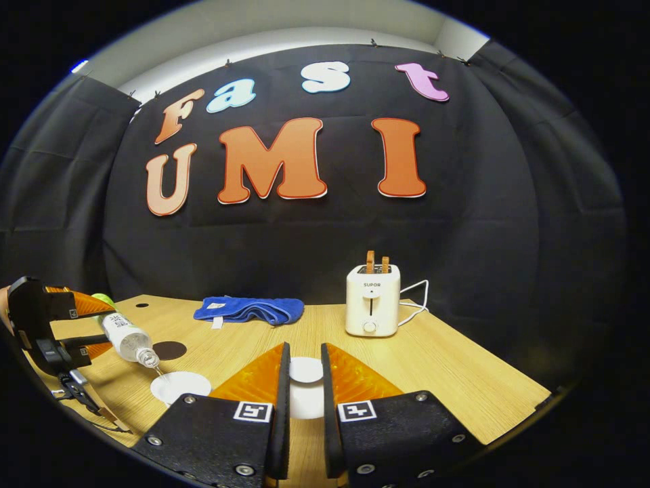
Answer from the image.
Question: How do pixel (271, 288) and pixel (466, 251) compare, which is closer to the camera?
Answer: Pixel (466, 251).

Question: How do pixel (348, 398) and pixel (166, 325) compare, which is closer to the camera?
Answer: Pixel (348, 398).

Question: How do pixel (187, 126) and pixel (225, 363) compare, which is closer to the camera?
Answer: Pixel (225, 363).

Question: what depth is pixel (279, 239) at
Answer: It's roughly 25.5 inches from the lens.

Question: Please give distance of pixel (466, 251) from pixel (271, 288).
Answer: It's about 24.8 inches.

Question: How far off is pixel (166, 325) from pixel (187, 126)?
Answer: They're about 34.4 inches apart.

